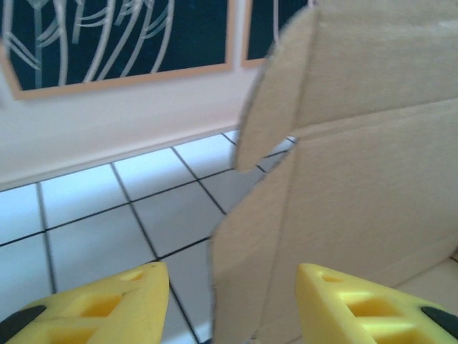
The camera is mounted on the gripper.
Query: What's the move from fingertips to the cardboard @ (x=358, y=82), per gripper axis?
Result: 5.0 centimeters to the right, 5.5 centimeters up, 4.6 centimeters forward.
